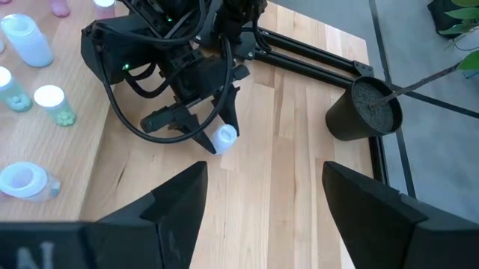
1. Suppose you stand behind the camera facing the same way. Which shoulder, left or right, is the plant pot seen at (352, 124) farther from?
left
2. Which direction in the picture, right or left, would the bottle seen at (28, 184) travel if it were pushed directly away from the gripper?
left
